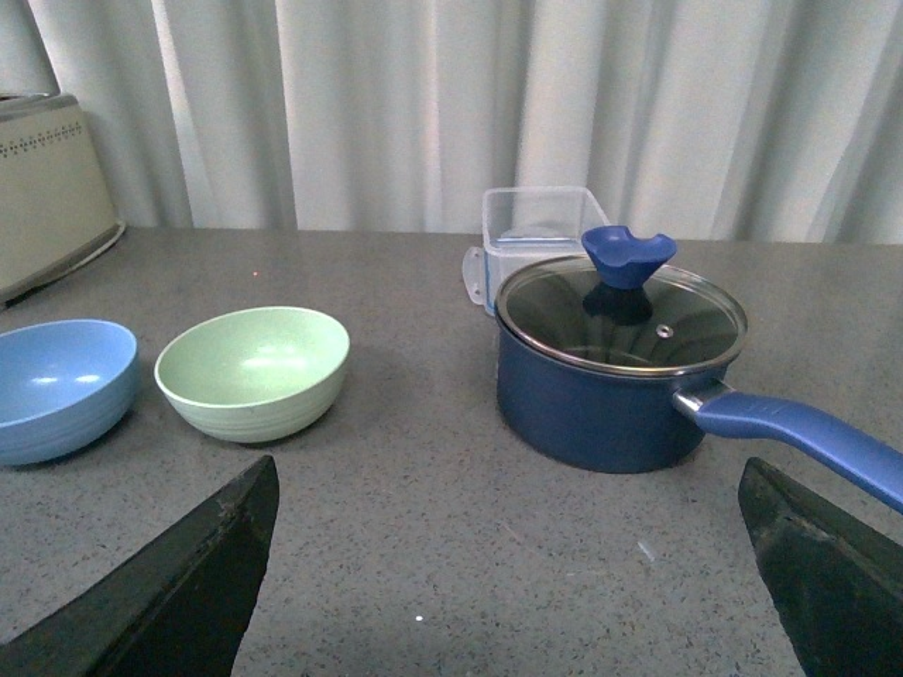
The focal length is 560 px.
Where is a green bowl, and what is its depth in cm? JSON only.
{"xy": [251, 374], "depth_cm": 44.9}
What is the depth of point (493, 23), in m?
0.633
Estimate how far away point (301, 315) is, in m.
0.456
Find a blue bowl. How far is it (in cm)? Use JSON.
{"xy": [71, 370], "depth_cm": 43.8}
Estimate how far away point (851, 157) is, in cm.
69.4
